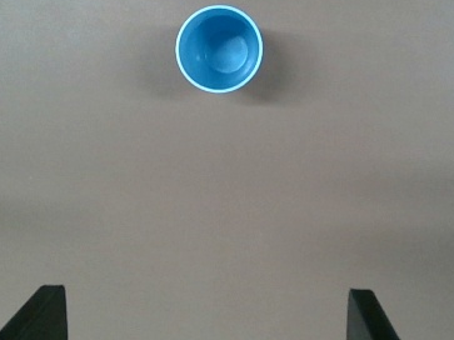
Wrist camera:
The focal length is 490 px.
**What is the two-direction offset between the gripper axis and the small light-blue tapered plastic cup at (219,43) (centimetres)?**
left: 1.2 cm and up: 10.5 cm

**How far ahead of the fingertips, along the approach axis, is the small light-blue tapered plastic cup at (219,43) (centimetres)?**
39.0 cm

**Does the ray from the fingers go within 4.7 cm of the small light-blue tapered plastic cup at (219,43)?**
no

